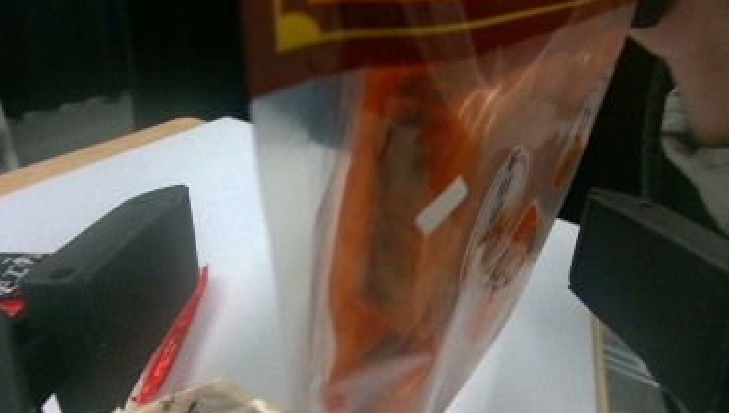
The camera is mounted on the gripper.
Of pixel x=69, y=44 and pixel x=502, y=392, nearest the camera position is pixel x=502, y=392.
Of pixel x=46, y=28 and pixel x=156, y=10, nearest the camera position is pixel x=156, y=10.
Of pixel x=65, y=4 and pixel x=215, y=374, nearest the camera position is pixel x=215, y=374.
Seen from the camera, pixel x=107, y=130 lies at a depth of 207cm.
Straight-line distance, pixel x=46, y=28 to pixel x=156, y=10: 108cm.
